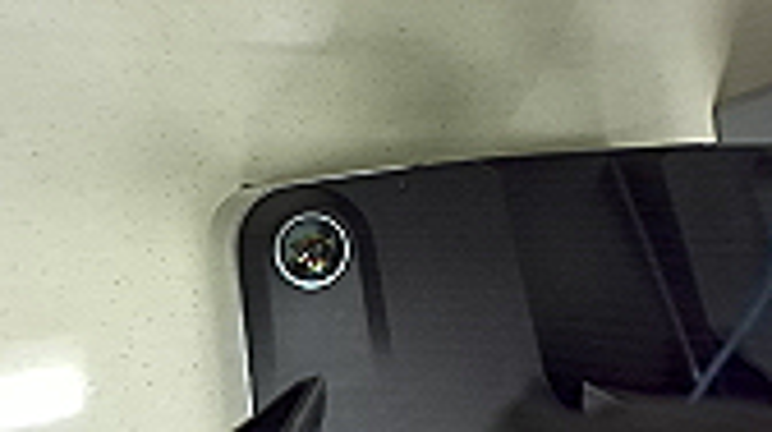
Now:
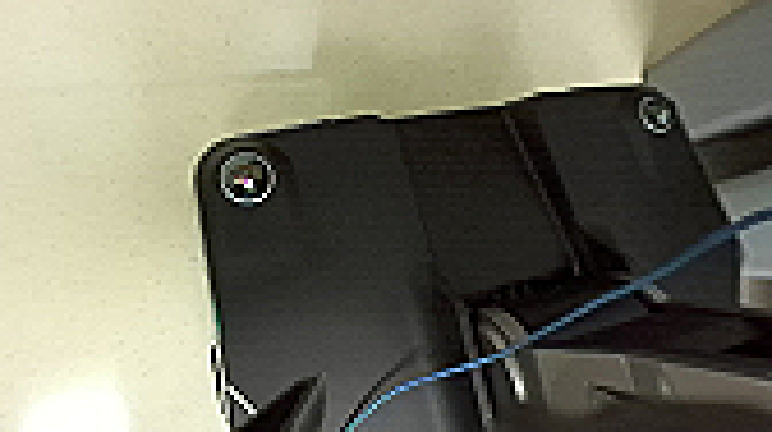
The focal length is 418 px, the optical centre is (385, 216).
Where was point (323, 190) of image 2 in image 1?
[411, 268]
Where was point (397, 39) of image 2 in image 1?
[459, 37]
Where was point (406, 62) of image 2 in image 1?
[467, 66]
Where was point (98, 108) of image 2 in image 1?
[87, 86]
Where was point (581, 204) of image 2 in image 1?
[716, 301]
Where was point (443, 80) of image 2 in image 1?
[506, 93]
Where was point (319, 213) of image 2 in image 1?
[403, 301]
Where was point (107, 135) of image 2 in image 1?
[97, 124]
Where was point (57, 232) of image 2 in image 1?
[22, 246]
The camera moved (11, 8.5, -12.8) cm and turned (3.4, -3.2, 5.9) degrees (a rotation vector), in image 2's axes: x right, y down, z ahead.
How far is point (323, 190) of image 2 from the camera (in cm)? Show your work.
In image 1: (411, 268)
Lens distortion: small
Without the rotation = (411, 268) rotated by (-3.4, 3.2, -5.9) degrees = (441, 290)
Shift in x = 441 - 323 = 118 px
Pixels from centre = 441 - 385 = 56 px
Depth = (focal length × move right - pixels from centre × move ahead) / shift = (418 × 11 - 56 × (-12.8)) / 118 = (4598 - (-716.8)) / 118 = 5314.8 / 118 = 45.0 cm
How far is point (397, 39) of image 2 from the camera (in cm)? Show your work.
In image 1: (459, 37)
Lens distortion: small
Without the rotation = (459, 37) rotated by (-3.4, 3.2, -5.9) degrees = (464, 56)
Shift in x = 464 - 397 = 67 px
Pixels from centre = 464 - 385 = 79 px
Depth = (focal length × move right - pixels from centre × move ahead) / shift = (418 × 11 - 79 × (-12.8)) / 67 = (4598 - (-1011.2)) / 67 = 5609.2 / 67 = 83.7 cm
